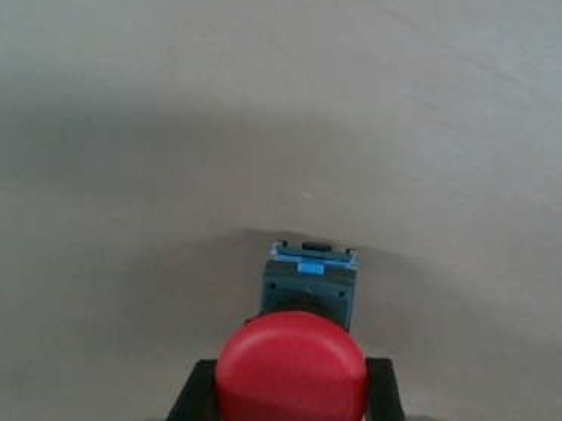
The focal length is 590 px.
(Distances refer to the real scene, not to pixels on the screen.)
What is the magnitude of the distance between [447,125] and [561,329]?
9.8 cm

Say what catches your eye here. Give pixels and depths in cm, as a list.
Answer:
- red button (292, 385): 15.5 cm

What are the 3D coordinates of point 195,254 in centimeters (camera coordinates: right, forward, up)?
(-3.4, 24.5, -1.7)

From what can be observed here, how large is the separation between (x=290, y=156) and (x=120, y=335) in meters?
0.105

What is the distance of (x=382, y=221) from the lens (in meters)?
0.234

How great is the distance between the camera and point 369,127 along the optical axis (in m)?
0.227

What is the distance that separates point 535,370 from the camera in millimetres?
241

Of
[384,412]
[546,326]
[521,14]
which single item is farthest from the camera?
[546,326]

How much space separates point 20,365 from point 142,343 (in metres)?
0.054

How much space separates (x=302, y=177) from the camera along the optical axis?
0.234 m

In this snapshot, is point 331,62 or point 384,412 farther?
point 331,62

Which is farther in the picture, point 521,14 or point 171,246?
point 171,246

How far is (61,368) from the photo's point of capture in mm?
261

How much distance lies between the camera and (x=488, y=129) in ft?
0.731

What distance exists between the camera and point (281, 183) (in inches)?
9.27

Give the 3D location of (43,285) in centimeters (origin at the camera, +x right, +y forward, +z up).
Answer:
(-9.8, 25.4, -3.1)

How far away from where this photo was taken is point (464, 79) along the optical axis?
0.220m

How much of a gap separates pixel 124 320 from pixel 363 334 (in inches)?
3.92
